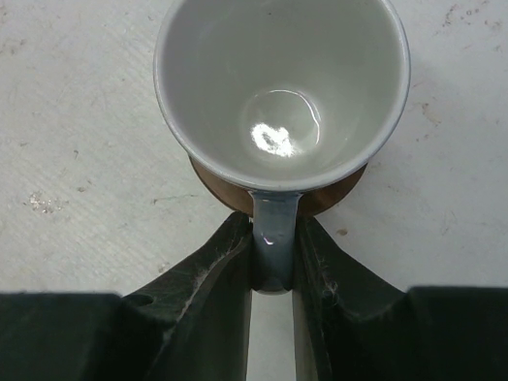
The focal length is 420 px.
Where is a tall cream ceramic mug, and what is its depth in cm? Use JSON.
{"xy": [281, 53], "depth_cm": 14.5}
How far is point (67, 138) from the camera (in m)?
0.205
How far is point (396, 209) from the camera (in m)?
0.204
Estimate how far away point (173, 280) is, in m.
0.087
